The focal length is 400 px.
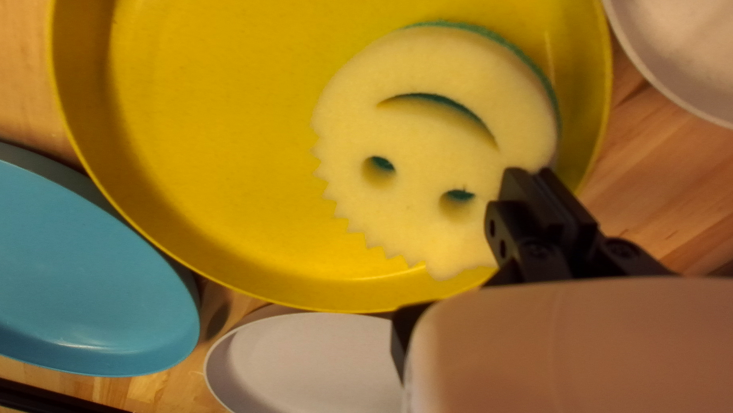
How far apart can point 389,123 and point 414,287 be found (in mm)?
147

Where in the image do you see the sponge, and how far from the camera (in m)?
(424, 161), 0.160 m

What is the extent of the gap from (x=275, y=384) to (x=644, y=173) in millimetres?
356

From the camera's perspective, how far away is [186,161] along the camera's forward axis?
0.228 metres

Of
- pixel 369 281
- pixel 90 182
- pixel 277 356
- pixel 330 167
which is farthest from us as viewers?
pixel 277 356

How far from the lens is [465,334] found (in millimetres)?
71

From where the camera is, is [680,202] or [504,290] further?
[680,202]

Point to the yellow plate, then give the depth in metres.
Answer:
[201,172], 0.233 metres

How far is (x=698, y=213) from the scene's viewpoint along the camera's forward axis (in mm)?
229

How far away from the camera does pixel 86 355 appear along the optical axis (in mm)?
372

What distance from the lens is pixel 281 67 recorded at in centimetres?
18.9

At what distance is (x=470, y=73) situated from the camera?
13.8 cm

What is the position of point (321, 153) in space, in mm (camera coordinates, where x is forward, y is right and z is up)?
(171, -18, 22)

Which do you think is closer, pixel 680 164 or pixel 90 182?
pixel 680 164

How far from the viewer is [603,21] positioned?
0.479ft

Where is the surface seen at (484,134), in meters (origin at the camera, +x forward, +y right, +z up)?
(0.150, 0.045, 0.026)

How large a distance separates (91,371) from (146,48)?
1.058 ft

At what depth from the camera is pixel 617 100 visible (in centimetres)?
19.1

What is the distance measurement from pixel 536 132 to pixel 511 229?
0.038 meters
